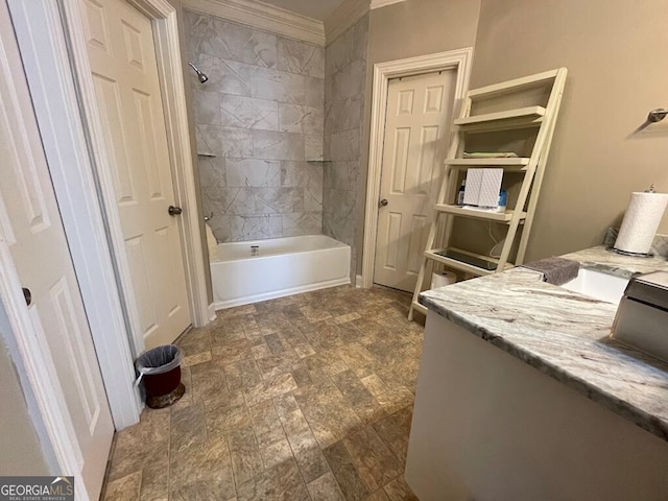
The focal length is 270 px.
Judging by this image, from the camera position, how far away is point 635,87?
1.25 metres

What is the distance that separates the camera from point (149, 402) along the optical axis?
1322 millimetres

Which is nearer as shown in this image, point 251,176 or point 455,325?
point 455,325

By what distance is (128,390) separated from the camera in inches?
46.9

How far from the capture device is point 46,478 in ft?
1.91

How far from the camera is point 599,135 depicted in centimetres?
138

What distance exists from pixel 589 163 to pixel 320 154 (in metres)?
2.34

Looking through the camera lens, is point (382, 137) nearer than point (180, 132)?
No

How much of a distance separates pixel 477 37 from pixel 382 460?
2.51 m

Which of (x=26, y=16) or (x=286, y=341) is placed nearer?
(x=26, y=16)

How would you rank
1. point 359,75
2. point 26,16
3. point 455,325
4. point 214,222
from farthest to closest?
1. point 214,222
2. point 359,75
3. point 26,16
4. point 455,325

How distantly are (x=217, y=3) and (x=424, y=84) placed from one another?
1.87 m

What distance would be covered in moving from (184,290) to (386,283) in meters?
1.75

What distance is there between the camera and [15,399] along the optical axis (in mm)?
505

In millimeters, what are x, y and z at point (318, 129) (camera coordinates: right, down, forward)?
(-169, -1345, 3059)

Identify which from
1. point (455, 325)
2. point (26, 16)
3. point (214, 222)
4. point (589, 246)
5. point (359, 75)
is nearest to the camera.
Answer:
point (455, 325)

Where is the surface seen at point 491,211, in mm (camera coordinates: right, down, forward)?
(936, -233, 1633)

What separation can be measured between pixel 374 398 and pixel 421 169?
177 cm

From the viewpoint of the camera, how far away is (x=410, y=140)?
2.30m

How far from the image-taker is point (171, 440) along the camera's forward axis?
1.17 metres

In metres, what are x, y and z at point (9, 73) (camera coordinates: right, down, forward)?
(-0.88, -0.48, 0.74)

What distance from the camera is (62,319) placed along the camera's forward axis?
0.86m

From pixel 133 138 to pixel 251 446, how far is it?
1.57m
